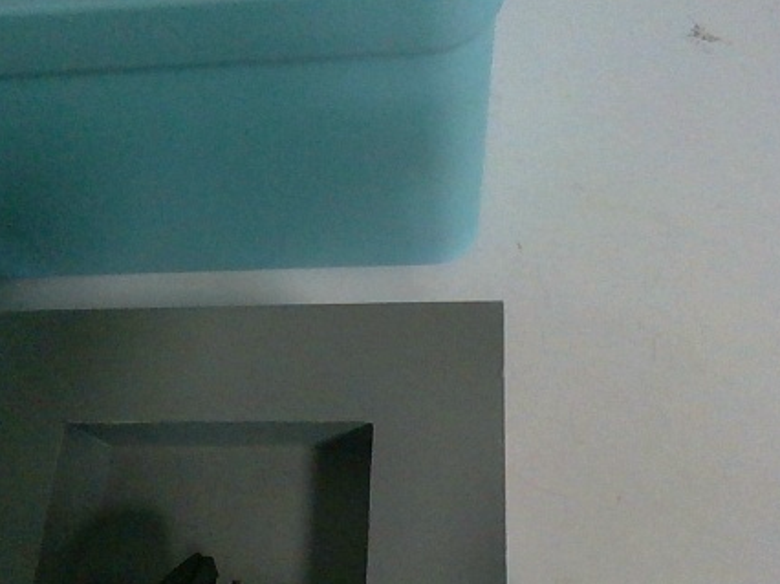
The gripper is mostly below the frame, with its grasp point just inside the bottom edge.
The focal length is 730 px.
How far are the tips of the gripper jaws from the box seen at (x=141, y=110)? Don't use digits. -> eleven centimetres
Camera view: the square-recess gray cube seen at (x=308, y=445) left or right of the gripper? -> left
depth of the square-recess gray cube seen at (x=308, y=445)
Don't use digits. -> thirteen centimetres
